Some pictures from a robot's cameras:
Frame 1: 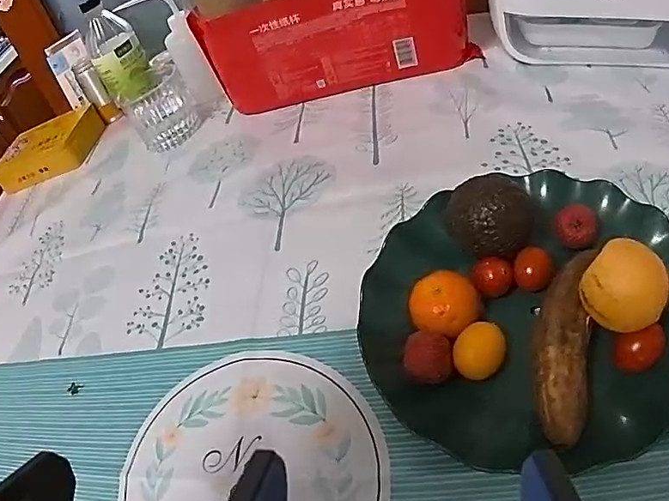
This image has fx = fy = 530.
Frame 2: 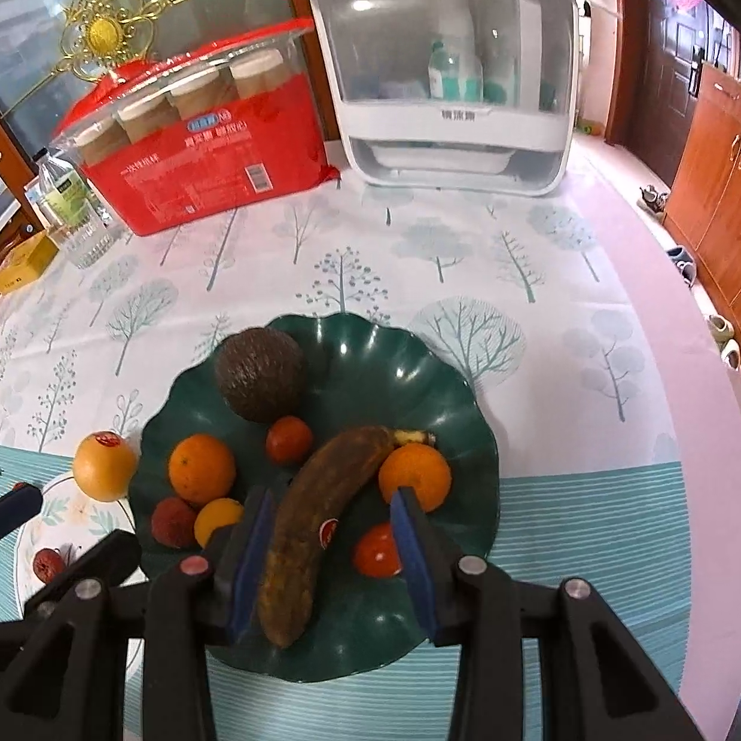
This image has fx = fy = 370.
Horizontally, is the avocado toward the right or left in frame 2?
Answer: left
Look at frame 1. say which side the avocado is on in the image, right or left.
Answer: right
